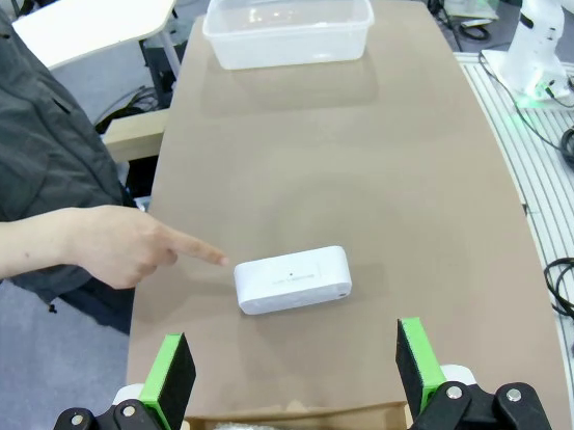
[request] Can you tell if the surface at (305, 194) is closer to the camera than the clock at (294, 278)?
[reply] No
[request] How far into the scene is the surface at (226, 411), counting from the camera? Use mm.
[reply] Roughly 415 mm
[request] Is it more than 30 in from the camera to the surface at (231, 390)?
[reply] No
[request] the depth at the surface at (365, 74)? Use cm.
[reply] Roughly 69.8 cm
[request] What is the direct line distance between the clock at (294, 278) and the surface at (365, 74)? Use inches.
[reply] Roughly 18.4 in
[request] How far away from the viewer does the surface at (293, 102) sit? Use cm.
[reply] Roughly 67.2 cm
